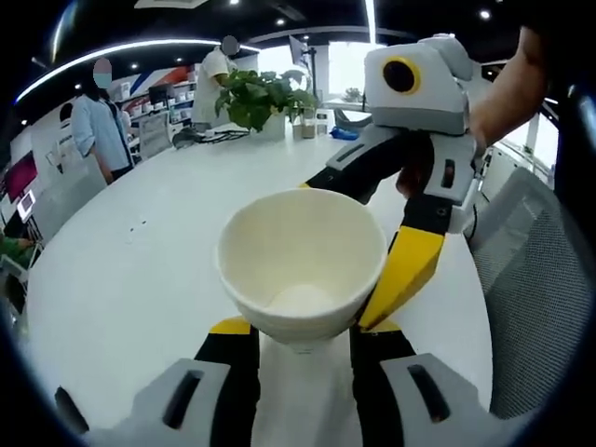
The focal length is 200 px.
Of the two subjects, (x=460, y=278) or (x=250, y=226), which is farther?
(x=460, y=278)

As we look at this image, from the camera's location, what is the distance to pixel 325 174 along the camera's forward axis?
0.143 metres

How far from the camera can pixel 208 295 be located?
0.199 meters

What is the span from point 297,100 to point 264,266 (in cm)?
70.3

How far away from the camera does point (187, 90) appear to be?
3.847m

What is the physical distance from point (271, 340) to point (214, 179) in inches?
15.94

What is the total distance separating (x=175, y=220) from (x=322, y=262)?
0.322m

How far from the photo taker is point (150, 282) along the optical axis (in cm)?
20.5

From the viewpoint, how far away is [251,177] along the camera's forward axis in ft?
1.446

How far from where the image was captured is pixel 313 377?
13.3 centimetres

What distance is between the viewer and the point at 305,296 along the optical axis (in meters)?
0.115

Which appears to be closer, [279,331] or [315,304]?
[279,331]

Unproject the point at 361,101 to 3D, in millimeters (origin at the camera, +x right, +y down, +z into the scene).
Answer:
(1219, -2507, 3346)

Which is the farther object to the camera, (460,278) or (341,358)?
(460,278)

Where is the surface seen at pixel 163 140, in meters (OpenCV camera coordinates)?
(-1.572, -0.948, 1.685)

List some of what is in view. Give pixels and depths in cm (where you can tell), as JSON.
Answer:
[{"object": "round white tabletop", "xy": [130, 270]}, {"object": "green potted plant", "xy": [261, 98], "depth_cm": 54.4}, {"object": "cream-white paper cup", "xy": [303, 270], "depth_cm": 11.7}]

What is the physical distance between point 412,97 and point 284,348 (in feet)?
0.736

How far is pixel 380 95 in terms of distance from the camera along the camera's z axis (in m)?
0.114
